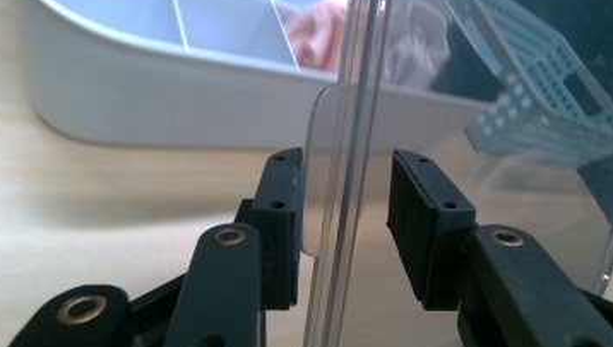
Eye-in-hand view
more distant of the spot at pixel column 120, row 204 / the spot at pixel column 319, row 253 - the spot at pixel column 120, row 204
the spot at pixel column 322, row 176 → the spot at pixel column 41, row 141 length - 14 centimeters
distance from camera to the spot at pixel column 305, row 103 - 20 centimeters
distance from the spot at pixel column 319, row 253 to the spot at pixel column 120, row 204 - 12 centimeters
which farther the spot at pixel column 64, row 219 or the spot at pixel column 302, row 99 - the spot at pixel column 302, row 99
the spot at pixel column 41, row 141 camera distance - 17 centimeters
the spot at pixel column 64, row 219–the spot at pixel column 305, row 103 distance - 12 centimeters
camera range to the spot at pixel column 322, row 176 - 11 centimeters
